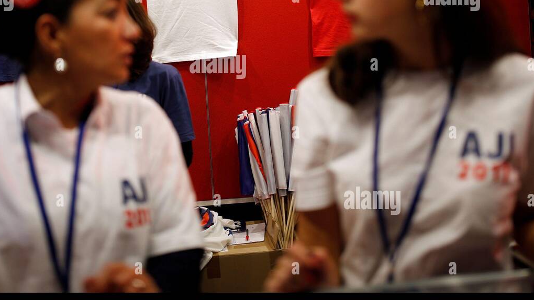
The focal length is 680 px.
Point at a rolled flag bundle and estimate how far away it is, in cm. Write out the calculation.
Location: (269, 165)
Edge pixels: (262, 108), (281, 248)
Size in the image = √((281 - 262)² + (248 - 108)²) = 141 px
Physical size ≈ 42.0 cm
Depth = focal length · physical size / size in the image = 680 · 42.0 / 141 = 202.6 cm
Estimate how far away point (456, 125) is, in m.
1.124
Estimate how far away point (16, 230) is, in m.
1.085
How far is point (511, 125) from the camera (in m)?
1.103
